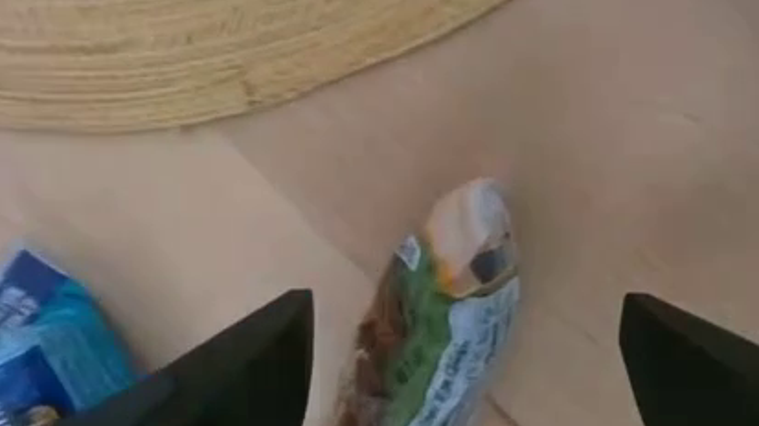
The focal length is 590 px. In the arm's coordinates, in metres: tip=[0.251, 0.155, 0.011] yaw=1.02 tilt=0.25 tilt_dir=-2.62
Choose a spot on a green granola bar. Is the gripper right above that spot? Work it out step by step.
Green granola bar: pixel (423, 377)
Spot straight below the gripper: (479, 317)
Gap right in the image: about -0.009 m
Gap up in the image: about -0.010 m
Image right, in the arm's axes = (cos(yaw), sin(yaw)) = (cos(1.02), sin(1.02)) = (0.523, 0.852)
Image up, in the arm's axes = (-sin(yaw), cos(yaw)) = (-0.852, 0.523)
Move = gap right * image right + gap up * image up = -0.009 * (0.523, 0.852) + (-0.010) * (-0.852, 0.523) = (0.004, -0.013) m
New position = tip + move = (0.251, 0.155) + (0.004, -0.013) = (0.255, 0.142) m
Distance to move = sqrt(0.004^2 + (-0.013)^2) = 0.014 m
Lined up (within 0.02 m)? 0.014 < 0.02, so yes
